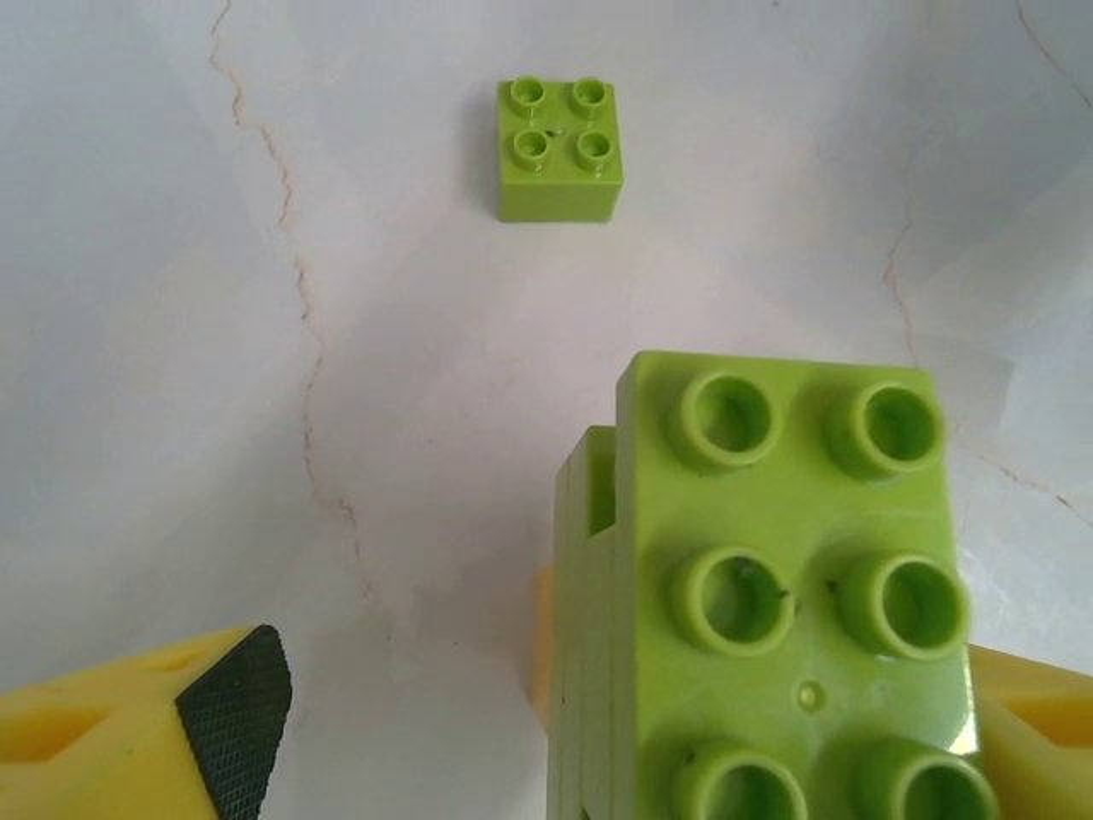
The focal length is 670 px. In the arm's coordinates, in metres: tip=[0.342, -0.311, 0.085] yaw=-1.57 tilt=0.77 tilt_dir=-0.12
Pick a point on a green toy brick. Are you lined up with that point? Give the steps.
Green toy brick: pixel (769, 598)
Where the gripper would land if it went straight down: (558, 658)
Gap right in the image ≈ 0.015 m
Gap up in the image ≈ 0.006 m
Image right, in the arm's axes = (cos(yaw), sin(yaw)) = (cos(-1.57), sin(-1.57)) = (0.001, -1.000)
Image up, in the arm's axes = (-sin(yaw), cos(yaw)) = (1.000, 0.001)
Move = gap right · image right + gap up · image up = 0.015 · (0.001, -1.000) + 0.006 · (1.000, 0.001) = (0.006, -0.015) m
New position = tip + move = (0.342, -0.311) + (0.006, -0.015) = (0.348, -0.326) m
Distance to move = √(0.006² + (-0.015)²) = 0.016 m
Lined up (within 0.02 m)? 0.016 < 0.02, so yes
